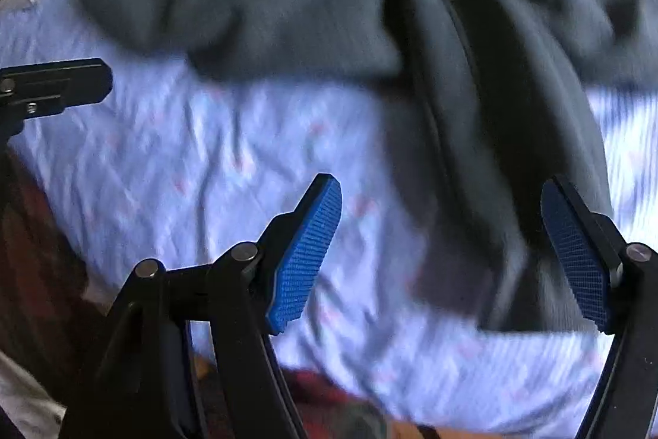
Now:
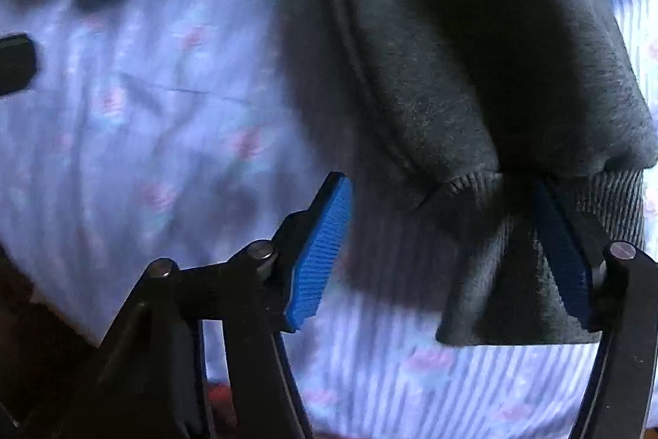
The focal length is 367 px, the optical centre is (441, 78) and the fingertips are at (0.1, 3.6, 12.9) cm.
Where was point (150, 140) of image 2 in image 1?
[278, 197]
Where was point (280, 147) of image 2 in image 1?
[384, 211]
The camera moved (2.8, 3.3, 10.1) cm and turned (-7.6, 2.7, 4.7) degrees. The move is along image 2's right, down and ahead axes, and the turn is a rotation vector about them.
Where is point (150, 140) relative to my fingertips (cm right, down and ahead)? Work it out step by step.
Same point in image 1: (278, 197)
Lens distortion: too large to triangulate
Estimated depth: about 14.3 cm
Right of the camera: about -15.0 cm
Down from the camera: about 3.2 cm
From the fingertips = (right, down, depth) - fingertips = (-15.0, 3.2, 14.3) - (0.1, 3.6, 12.9) = (-15.1, -0.4, 1.4) cm
Is that point where the fingertips would close? no
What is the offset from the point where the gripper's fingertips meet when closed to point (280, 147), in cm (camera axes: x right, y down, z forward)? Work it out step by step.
Same point in image 1: (384, 211)
Lens distortion: too large to triangulate
Estimated depth: about 15.0 cm
Right of the camera: about -7.2 cm
Down from the camera: about 3.0 cm
From the fingertips = (right, down, depth) - fingertips = (-7.2, 3.0, 15.0) - (0.1, 3.6, 12.9) = (-7.3, -0.6, 2.1) cm
Is that point where the fingertips would close? no
